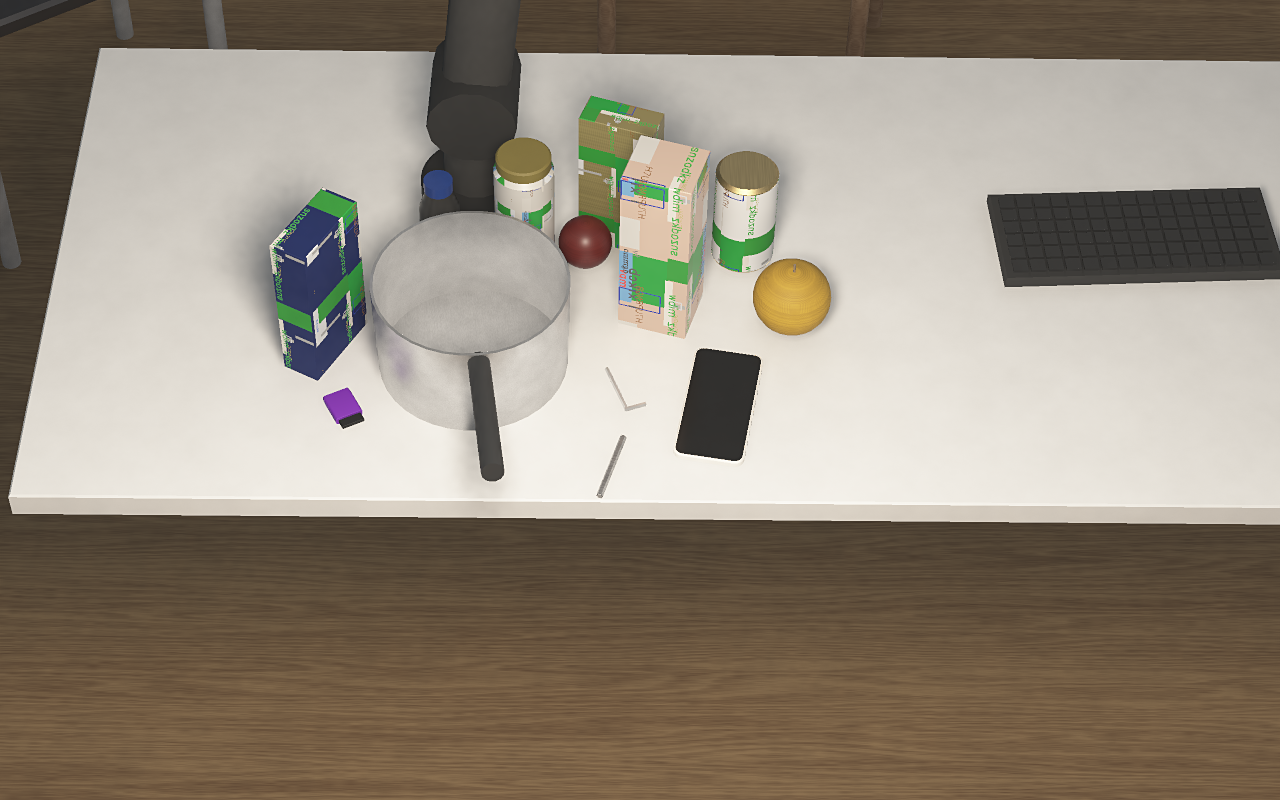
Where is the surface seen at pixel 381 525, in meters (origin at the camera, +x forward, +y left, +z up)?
(3.563, 0.359, -0.174)

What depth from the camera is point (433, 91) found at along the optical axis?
8.686 ft

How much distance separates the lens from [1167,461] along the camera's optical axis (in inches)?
100.87

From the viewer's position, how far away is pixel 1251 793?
3300 mm

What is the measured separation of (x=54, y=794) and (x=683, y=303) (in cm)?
118.5

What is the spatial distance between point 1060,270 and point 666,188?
47.3 cm

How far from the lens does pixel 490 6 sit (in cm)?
254.3

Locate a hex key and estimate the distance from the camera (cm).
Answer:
[620,394], 260.1 cm

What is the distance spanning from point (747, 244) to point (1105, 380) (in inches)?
15.60

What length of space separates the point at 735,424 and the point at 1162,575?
3.820 feet

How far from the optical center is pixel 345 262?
2.563 m

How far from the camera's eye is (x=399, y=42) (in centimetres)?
423.3

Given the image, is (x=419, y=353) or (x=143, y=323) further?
(x=143, y=323)

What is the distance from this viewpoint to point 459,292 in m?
2.691

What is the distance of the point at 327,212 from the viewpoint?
2.521 metres

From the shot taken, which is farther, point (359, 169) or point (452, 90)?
point (359, 169)

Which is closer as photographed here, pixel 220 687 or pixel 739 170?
pixel 739 170

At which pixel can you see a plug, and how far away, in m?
(344,408), 2.576 m

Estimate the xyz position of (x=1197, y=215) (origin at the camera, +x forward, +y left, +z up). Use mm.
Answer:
(2772, -603, 200)
